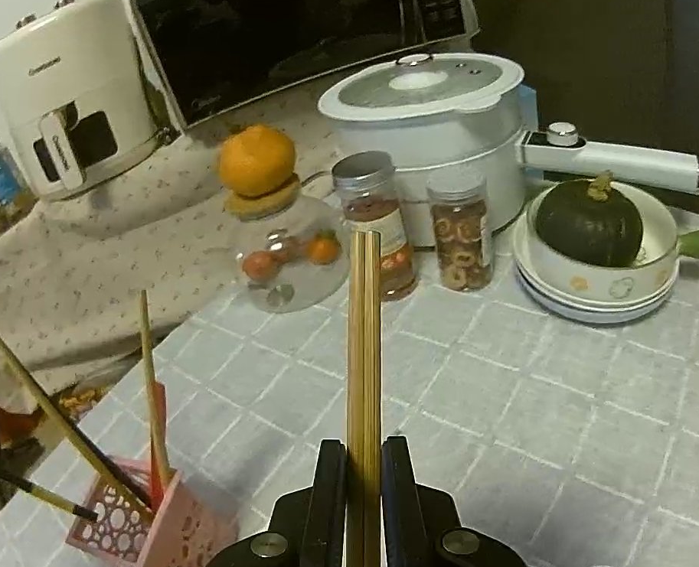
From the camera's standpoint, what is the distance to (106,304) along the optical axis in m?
0.710

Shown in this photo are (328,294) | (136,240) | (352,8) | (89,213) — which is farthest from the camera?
(136,240)

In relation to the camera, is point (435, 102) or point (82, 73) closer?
point (435, 102)

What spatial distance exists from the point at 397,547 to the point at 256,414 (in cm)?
36.7

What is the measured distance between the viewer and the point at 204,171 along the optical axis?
26.62 inches

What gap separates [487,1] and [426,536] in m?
0.979

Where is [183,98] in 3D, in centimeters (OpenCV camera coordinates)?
(-22.3, -25.3, 57.6)

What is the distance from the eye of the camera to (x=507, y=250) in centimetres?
51.0

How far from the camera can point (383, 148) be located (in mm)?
453

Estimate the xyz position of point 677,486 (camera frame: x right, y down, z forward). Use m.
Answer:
(0.242, 0.143, 0.261)

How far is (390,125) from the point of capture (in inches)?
17.23

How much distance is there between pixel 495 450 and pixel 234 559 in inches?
12.04

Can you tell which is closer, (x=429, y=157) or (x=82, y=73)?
(x=429, y=157)

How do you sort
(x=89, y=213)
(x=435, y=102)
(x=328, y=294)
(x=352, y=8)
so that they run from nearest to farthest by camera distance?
(x=435, y=102) → (x=328, y=294) → (x=352, y=8) → (x=89, y=213)

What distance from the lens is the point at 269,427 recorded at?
1.337ft

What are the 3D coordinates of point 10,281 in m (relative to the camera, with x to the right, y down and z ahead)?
(-0.566, -0.018, 0.641)

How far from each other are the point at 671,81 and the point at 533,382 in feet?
1.628

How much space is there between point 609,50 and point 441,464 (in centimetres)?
65.8

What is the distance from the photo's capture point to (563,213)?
0.378 m

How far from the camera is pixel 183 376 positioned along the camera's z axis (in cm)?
48.7

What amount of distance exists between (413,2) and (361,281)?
2.058 feet

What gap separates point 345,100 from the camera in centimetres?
50.8

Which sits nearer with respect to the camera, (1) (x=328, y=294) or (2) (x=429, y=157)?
(2) (x=429, y=157)
